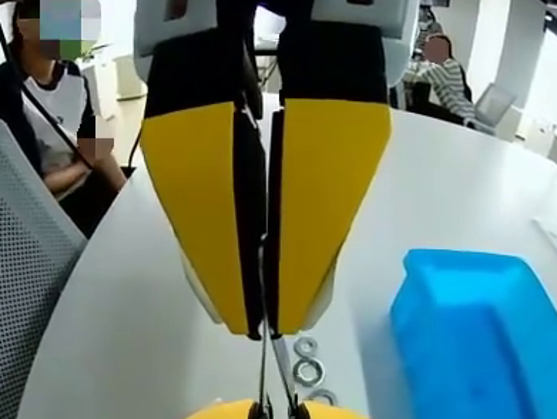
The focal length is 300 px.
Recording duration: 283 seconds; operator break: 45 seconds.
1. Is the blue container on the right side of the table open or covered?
Open
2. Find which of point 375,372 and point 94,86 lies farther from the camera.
Point 94,86
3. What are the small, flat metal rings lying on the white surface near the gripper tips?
Washers
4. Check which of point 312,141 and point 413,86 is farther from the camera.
Point 413,86
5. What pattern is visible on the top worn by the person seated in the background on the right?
The top has a striped pattern.
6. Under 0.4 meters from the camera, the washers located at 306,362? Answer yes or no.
Yes
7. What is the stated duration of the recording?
The stated duration of the recording is 283 seconds.
